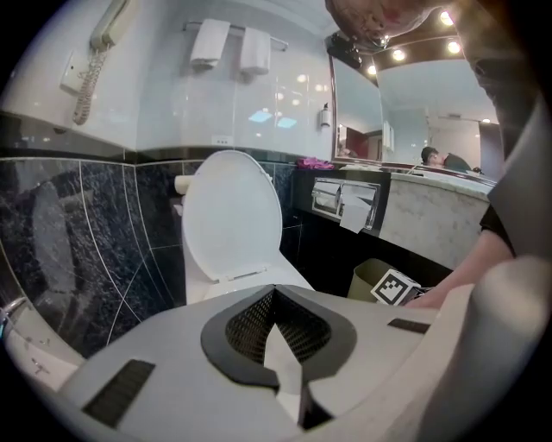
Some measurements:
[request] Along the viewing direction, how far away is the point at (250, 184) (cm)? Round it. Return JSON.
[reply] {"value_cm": 46}
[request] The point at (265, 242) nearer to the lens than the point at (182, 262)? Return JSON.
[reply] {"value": true}
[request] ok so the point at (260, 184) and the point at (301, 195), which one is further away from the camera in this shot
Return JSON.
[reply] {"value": "point at (301, 195)"}
